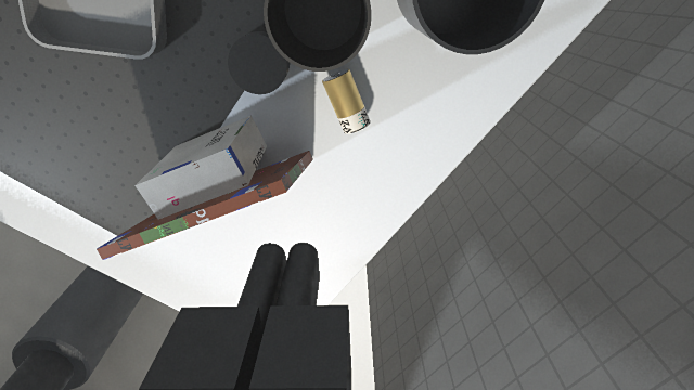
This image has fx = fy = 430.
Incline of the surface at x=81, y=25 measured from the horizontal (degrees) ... 0
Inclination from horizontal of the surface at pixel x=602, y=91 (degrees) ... 90
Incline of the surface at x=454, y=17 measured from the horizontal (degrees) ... 0
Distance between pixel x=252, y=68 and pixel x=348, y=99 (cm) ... 8.4
